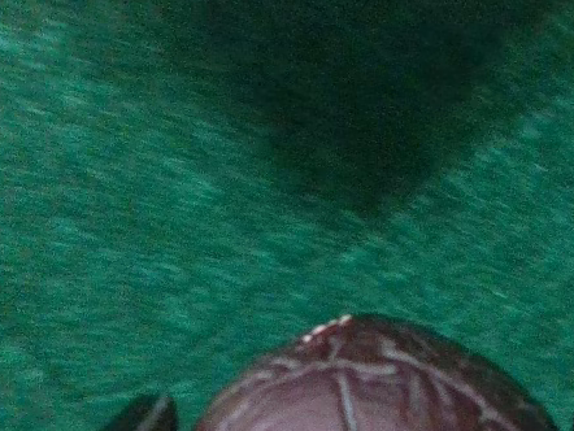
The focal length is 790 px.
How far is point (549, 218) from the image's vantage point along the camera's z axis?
0.210 m

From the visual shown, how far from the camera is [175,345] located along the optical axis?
0.246 metres

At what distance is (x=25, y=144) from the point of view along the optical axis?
245mm

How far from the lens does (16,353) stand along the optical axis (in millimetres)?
261

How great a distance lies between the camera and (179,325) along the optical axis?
24.4cm

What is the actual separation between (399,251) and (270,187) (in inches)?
1.62

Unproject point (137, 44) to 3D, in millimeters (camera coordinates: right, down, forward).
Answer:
(-42, -48, 230)

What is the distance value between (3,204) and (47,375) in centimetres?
5.7

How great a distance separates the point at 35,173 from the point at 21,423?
3.33 inches

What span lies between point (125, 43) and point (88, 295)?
0.078m

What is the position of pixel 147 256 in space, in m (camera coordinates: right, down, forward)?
(-0.042, 0.012, 0.242)

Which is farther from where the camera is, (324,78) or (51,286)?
(51,286)

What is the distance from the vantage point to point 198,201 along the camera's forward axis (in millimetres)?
235

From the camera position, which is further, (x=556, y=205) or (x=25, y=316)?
(x=25, y=316)

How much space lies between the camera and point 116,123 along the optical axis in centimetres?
23.7

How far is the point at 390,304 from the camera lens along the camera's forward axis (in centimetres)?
22.5

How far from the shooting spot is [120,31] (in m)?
0.230

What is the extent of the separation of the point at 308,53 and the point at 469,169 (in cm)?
5.4

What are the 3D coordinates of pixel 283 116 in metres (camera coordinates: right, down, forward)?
(-0.001, -0.028, 0.223)

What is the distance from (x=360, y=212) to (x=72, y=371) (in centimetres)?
10.9

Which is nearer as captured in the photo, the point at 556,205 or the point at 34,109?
the point at 556,205
